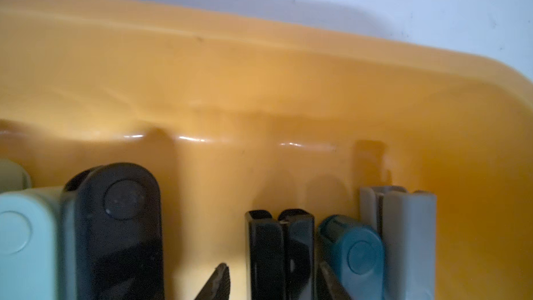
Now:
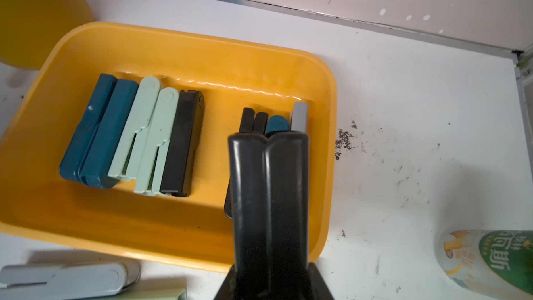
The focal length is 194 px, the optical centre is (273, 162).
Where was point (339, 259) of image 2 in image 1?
out of view
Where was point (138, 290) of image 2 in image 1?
out of view
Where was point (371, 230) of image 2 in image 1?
out of view
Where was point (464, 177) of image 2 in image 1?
out of view
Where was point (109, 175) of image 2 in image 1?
out of view
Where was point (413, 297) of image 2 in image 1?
out of view
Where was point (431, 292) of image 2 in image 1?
out of view
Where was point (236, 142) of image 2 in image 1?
moved
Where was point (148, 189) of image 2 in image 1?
out of view
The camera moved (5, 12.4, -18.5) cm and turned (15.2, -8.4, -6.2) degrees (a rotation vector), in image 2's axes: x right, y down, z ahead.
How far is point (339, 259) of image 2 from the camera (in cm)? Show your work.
In image 1: out of view, so can't triangulate
Depth by eye ≈ 24.9 cm
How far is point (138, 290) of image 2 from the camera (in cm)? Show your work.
In image 1: out of view, so can't triangulate
Depth by eye ≈ 22.8 cm
